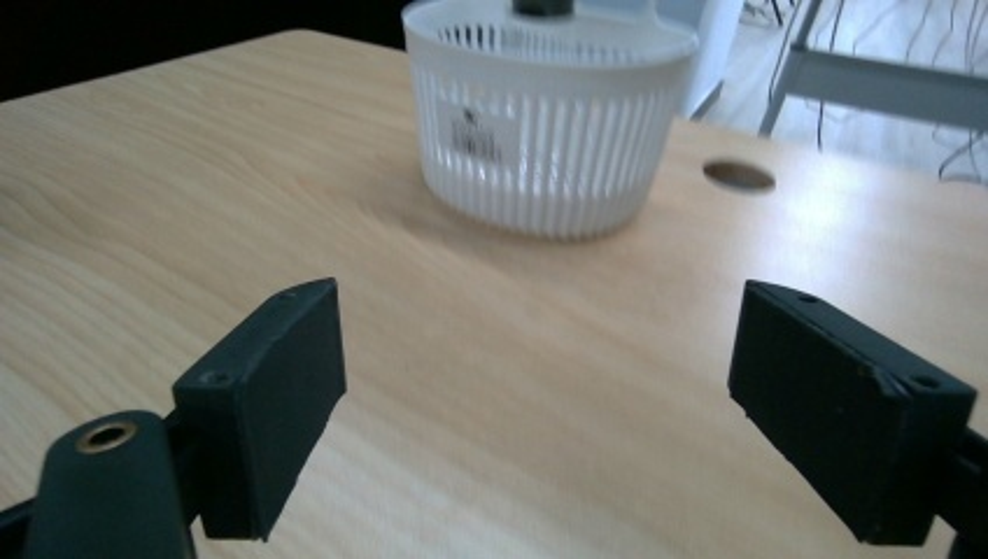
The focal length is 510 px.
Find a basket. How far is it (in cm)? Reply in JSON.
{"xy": [548, 110], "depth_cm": 24.2}
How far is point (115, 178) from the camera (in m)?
0.33
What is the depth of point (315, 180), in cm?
33.8
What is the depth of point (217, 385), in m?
0.06
